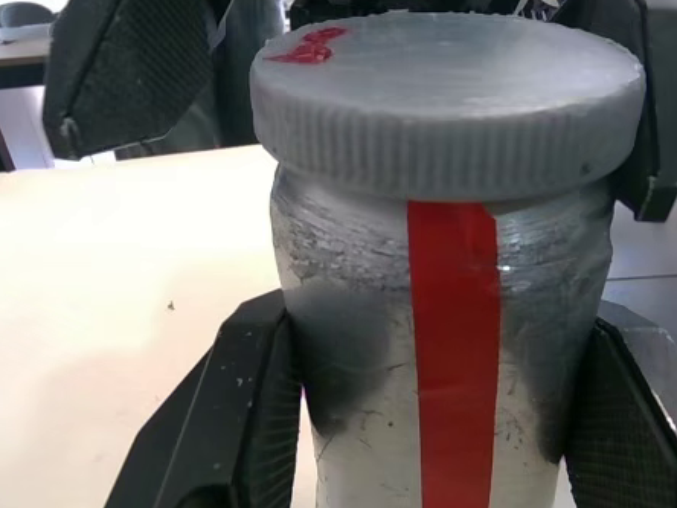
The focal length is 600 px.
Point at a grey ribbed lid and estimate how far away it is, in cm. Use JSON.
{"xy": [417, 106], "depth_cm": 5.8}
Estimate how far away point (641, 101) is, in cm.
6.6
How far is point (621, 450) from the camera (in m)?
0.070
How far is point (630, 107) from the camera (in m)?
0.063
